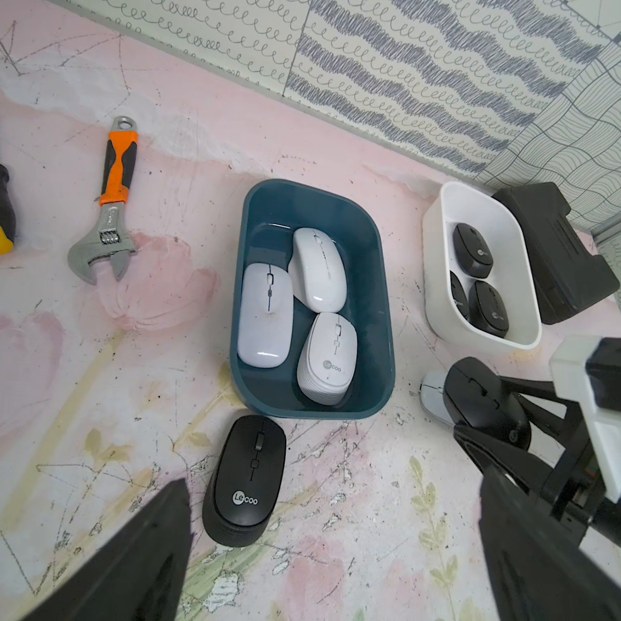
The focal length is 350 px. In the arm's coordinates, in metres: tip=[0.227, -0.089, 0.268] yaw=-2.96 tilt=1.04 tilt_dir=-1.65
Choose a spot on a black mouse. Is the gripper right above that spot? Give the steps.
Black mouse: at (242, 492)
Where the gripper would land: (218, 509)
Error right in the picture: about 0.016 m
Error up in the picture: about 0.011 m
Picture right, in the arm's axes = (cos(yaw), sin(yaw)) = (cos(-2.96), sin(-2.96)) = (-0.984, -0.181)
Picture up, in the arm's axes = (-sin(yaw), cos(yaw)) = (0.181, -0.984)
Move = error right * picture right + error up * picture up = 0.016 * (-0.984, -0.181) + 0.011 * (0.181, -0.984) = (-0.014, -0.014) m
Target = tip + move = (0.227, -0.089) + (-0.014, -0.014) = (0.213, -0.103) m
Distance to move = sqrt((-0.014)^2 + (-0.014)^2) = 0.01980 m
Lined up (within 0.02 m)? 0.01980 < 0.02, so yes
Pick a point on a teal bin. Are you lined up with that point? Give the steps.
Teal bin: at (283, 205)
Where the gripper would land: (218, 509)
Error right in the picture: about 0.024 m
Error up in the picture: about 0.298 m
Picture right, in the arm's axes = (cos(yaw), sin(yaw)) = (cos(-2.96), sin(-2.96)) = (-0.984, -0.181)
Picture up, in the arm's axes = (-sin(yaw), cos(yaw)) = (0.181, -0.984)
Move = error right * picture right + error up * picture up = 0.024 * (-0.984, -0.181) + 0.298 * (0.181, -0.984) = (0.030, -0.298) m
Target = tip + move = (0.227, -0.089) + (0.030, -0.298) = (0.257, -0.387) m
Distance to move = sqrt(0.030^2 + (-0.298)^2) = 0.300 m
Lined up (within 0.02 m)? 0.300 >= 0.02, so no
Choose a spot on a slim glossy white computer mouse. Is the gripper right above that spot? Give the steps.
Slim glossy white computer mouse: at (325, 369)
Where the gripper would land: (218, 509)
Error right in the picture: about 0.086 m
Error up in the picture: about 0.118 m
Picture right, in the arm's axes = (cos(yaw), sin(yaw)) = (cos(-2.96), sin(-2.96)) = (-0.984, -0.181)
Picture up, in the arm's axes = (-sin(yaw), cos(yaw)) = (0.181, -0.984)
Move = error right * picture right + error up * picture up = 0.086 * (-0.984, -0.181) + 0.118 * (0.181, -0.984) = (-0.063, -0.132) m
Target = tip + move = (0.227, -0.089) + (-0.063, -0.132) = (0.164, -0.221) m
Distance to move = sqrt((-0.063)^2 + (-0.132)^2) = 0.146 m
Lined up (within 0.02 m)? 0.146 >= 0.02, so no
